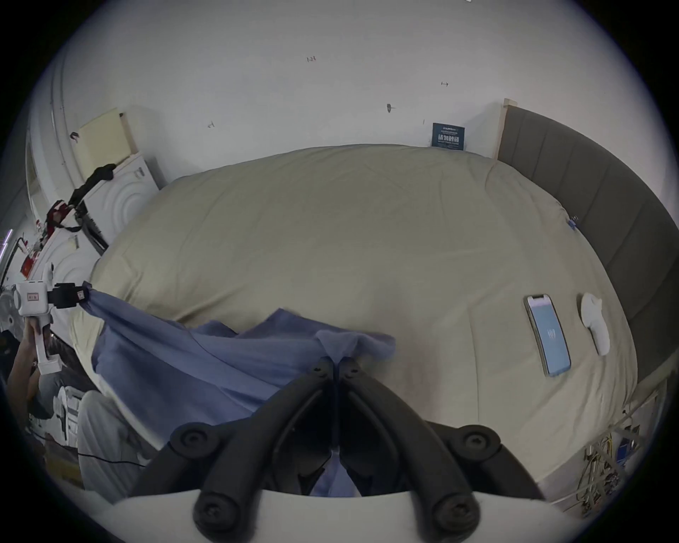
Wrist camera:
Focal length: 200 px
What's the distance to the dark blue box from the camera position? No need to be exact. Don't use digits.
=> Seventy-seven centimetres.
